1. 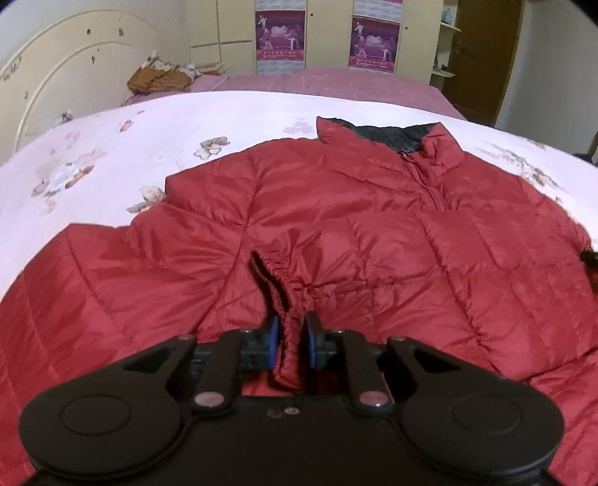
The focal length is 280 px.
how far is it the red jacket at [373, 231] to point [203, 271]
0.110 meters.

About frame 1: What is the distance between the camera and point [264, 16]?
1.555 meters.

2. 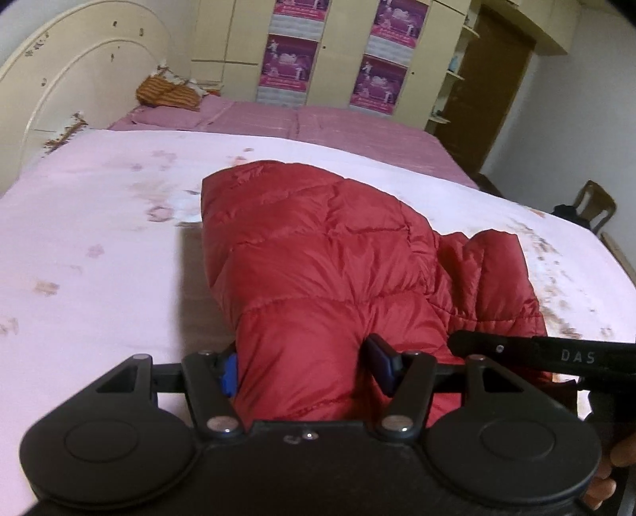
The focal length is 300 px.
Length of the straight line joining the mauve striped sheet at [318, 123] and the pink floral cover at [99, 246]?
1.503 meters.

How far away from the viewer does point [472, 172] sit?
3.012 meters.

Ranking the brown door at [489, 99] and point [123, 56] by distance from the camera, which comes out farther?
The brown door at [489, 99].

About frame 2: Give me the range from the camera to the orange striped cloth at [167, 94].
1.237 meters.

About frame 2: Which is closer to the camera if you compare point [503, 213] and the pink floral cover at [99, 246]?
The pink floral cover at [99, 246].

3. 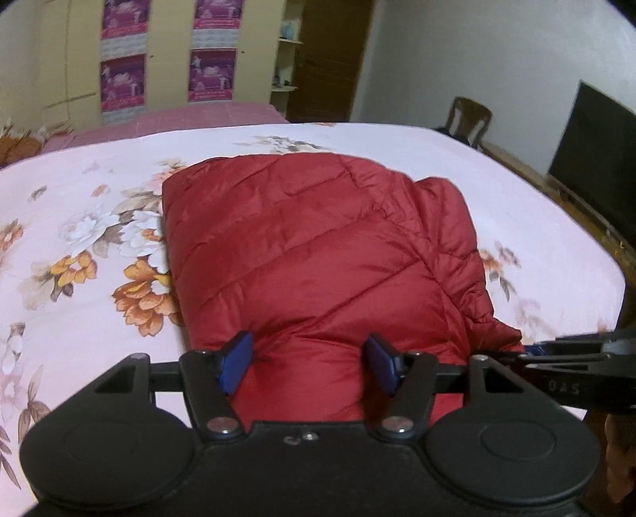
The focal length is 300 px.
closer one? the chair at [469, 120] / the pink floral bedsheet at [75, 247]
The pink floral bedsheet.

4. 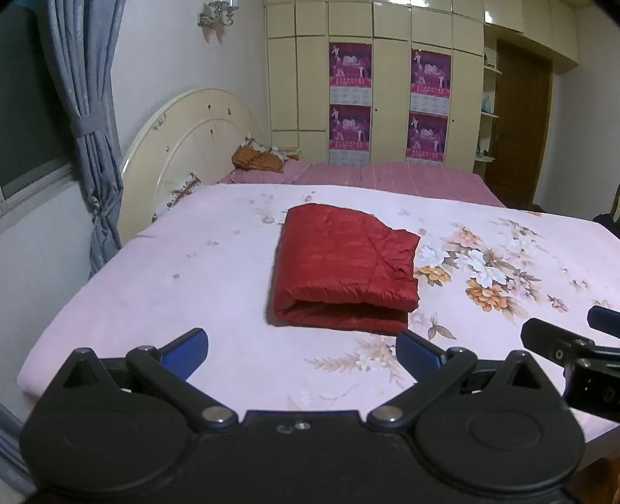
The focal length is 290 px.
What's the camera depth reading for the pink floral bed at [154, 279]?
0.513 meters.

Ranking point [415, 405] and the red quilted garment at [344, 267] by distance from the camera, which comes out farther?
The red quilted garment at [344, 267].

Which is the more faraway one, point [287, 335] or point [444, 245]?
Point [444, 245].

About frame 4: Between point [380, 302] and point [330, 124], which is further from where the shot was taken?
Point [330, 124].

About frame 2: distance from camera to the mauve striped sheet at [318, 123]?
1.514 meters.

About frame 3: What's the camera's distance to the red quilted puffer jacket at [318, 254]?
0.163 meters.

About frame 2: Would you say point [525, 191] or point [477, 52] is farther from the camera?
Point [525, 191].

